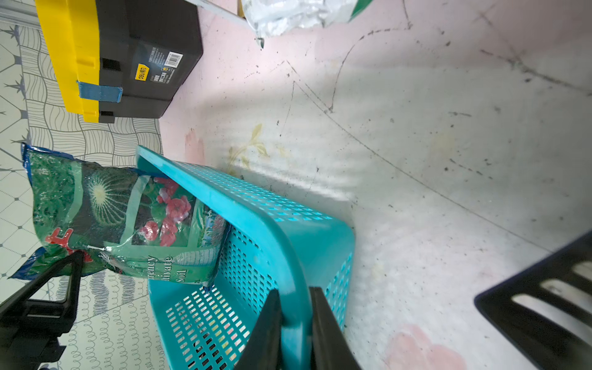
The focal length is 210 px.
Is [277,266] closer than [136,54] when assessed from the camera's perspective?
Yes

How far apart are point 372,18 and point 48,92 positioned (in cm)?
74.1

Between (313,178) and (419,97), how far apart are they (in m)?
0.105

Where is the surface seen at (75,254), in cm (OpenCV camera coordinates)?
(-28.4, 9.0, 26.9)

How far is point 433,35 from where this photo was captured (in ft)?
0.403

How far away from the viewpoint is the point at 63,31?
0.252 metres

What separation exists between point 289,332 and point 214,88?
344 mm

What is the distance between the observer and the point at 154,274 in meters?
0.260

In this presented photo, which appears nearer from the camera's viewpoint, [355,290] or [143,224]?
[355,290]

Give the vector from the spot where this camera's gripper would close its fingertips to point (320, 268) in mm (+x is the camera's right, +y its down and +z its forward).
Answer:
(14, -6, 19)

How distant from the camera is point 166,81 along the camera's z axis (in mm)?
399

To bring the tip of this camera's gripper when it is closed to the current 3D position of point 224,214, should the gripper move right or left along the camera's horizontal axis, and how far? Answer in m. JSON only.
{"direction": "left", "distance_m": 0.038}

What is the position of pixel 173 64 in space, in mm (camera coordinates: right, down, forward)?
(-205, -185, 352)

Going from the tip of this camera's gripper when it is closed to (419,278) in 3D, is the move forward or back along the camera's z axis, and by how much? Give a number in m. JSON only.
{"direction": "forward", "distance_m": 0.047}

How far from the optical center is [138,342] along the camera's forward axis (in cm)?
58.4

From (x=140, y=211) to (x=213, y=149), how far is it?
0.145 meters

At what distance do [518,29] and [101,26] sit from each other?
38.2 centimetres

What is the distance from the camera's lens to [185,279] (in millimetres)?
270

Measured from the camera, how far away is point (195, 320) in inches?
12.49

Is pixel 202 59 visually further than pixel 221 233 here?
Yes

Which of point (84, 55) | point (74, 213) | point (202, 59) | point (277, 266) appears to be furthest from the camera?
point (202, 59)

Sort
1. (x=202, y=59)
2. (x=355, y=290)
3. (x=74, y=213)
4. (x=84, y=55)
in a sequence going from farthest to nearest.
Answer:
(x=202, y=59) > (x=84, y=55) > (x=74, y=213) > (x=355, y=290)

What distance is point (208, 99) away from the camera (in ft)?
1.160

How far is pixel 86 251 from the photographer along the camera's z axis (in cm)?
26.2

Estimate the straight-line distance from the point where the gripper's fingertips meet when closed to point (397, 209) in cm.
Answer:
9.6

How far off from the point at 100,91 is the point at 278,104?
364mm

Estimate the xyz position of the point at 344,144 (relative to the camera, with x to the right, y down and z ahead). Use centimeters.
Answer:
(4.3, -2.8, 17.3)
